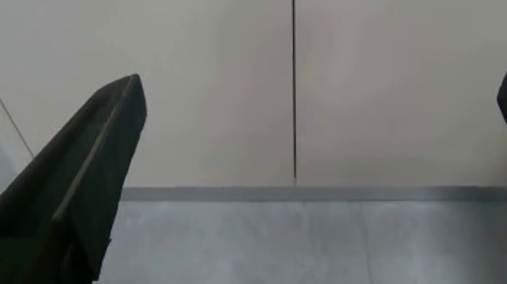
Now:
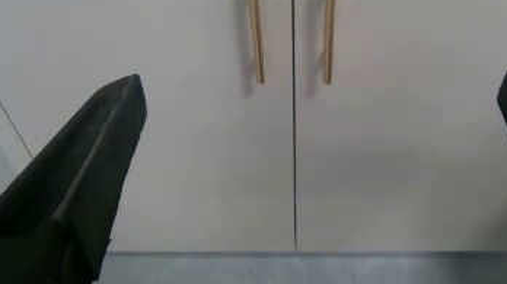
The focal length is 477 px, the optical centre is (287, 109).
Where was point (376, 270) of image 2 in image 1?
[388, 214]
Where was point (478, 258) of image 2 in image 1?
[505, 202]
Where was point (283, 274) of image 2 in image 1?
[280, 219]
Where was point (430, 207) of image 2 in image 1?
[456, 124]
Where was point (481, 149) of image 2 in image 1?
out of view
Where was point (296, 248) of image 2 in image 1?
[295, 182]
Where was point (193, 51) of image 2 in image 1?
out of view
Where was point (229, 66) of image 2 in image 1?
out of view
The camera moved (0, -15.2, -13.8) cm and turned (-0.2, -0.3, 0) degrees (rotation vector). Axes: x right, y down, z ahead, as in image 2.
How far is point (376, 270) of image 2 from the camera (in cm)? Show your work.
Same point in image 1: (388, 214)
Lens distortion: small
With the camera's turn undone = (388, 214) rotated by (0.2, 0.3, 0) degrees = (391, 212)
Shift in y = 212 - 270 = -58 px
Pixels from centre = 212 - 109 = 103 px
Depth = (focal length × move down - pixels from centre × move ahead) / shift = (477 × (-15.2) - 103 × (-13.8)) / (-58) = (-7250.4 - (-1421.4)) / (-58) = -5829 / (-58) = 100.5 cm
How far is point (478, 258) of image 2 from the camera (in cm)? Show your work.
Same point in image 1: (505, 202)
Lens distortion: small
With the camera's turn undone = (505, 202) rotated by (0.2, 0.3, 0) degrees = (508, 200)
Shift in y = 200 - 258 = -58 px
Pixels from centre = 200 - 109 = 91 px
Depth = (focal length × move down - pixels from centre × move ahead) / shift = (477 × (-15.2) - 91 × (-13.8)) / (-58) = (-7250.4 - (-1255.8)) / (-58) = -5994.6 / (-58) = 103.4 cm
